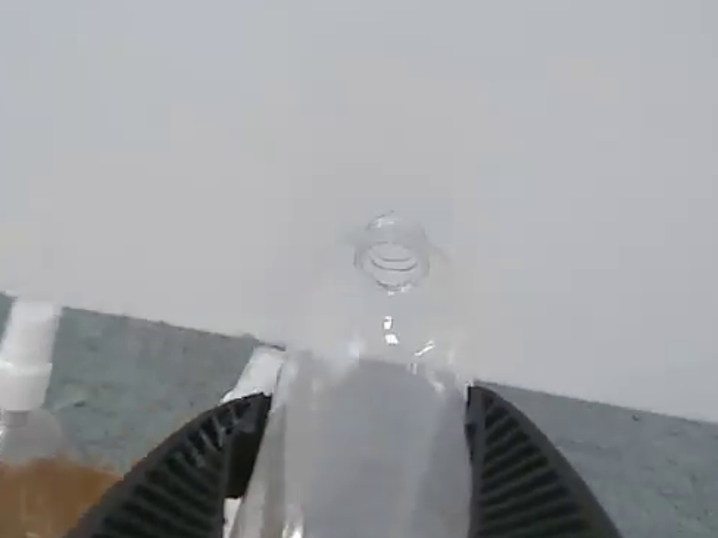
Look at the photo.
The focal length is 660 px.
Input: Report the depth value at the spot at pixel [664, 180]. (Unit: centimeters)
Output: It's roughly 45.2 cm from the lens.
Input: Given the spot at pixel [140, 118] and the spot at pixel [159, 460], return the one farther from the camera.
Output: I think the spot at pixel [140, 118].
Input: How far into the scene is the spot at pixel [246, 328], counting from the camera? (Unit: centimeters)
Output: Around 50.9 cm.
